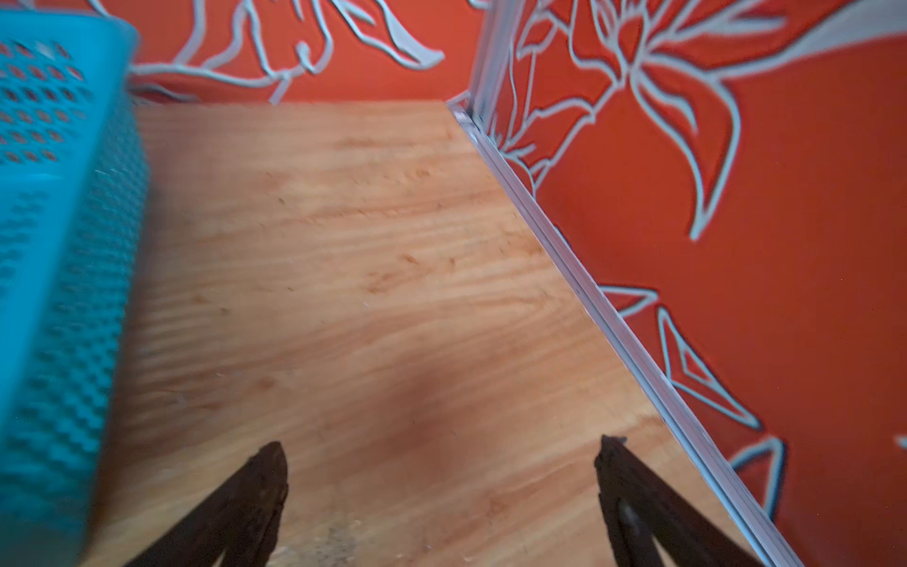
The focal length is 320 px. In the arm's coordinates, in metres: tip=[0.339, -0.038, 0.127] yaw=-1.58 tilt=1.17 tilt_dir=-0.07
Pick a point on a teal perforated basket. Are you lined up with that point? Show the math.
Teal perforated basket: at (73, 170)
Where the gripper would land, going straight down: (411, 505)
Offset right in the picture ≈ -0.166 m
Offset up in the picture ≈ 0.105 m
Picture right, in the arm's axes = (cos(yaw), sin(yaw)) = (cos(-1.58), sin(-1.58)) = (-0.009, -1.000)
Picture up, in the arm's axes = (-sin(yaw), cos(yaw)) = (1.000, -0.009)
Move = offset right * picture right + offset up * picture up = -0.166 * (-0.009, -1.000) + 0.105 * (1.000, -0.009) = (0.106, 0.165) m
New position = tip + move = (0.339, -0.038) + (0.106, 0.165) = (0.445, 0.127) m
Length of the move = sqrt(0.106^2 + 0.165^2) = 0.196 m
Lined up (within 0.02 m)? 0.196 >= 0.02, so no
